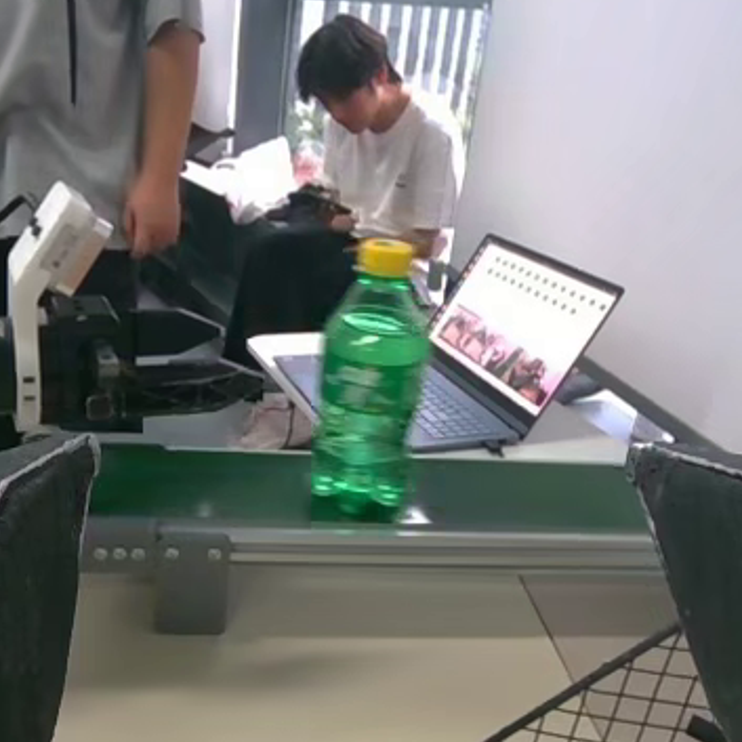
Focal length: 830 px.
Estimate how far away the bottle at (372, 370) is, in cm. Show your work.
Actual size ≈ 16.7 cm
Edge pixels: (358, 520), (386, 237)
Apparent size = √((386 − 358)² + (520 − 237)²) = 284 px
Distance from the camera = focal length × actual size / apparent size = 830 × 16.7 / 284 = 48.8 cm
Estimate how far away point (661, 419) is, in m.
1.071
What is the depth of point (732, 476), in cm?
8.3
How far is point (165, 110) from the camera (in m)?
1.070
